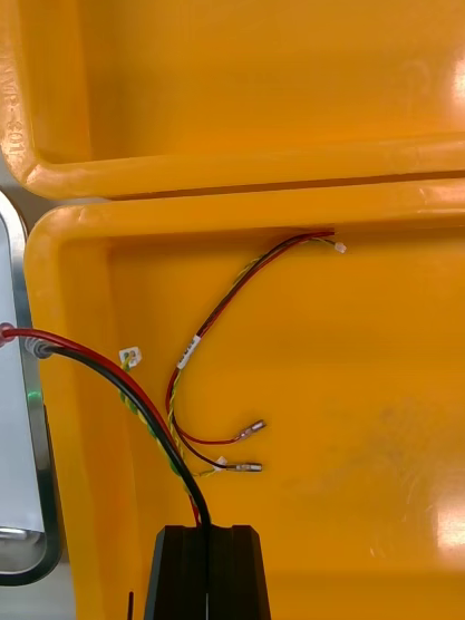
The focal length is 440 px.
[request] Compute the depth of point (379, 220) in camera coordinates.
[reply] around 193 millimetres
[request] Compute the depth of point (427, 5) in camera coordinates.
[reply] around 236 millimetres
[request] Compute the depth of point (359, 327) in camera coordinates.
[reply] around 264 millimetres
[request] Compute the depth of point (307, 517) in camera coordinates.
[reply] around 286 millimetres
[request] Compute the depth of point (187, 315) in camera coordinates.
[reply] around 265 millimetres
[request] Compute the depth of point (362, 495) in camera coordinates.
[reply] around 283 millimetres
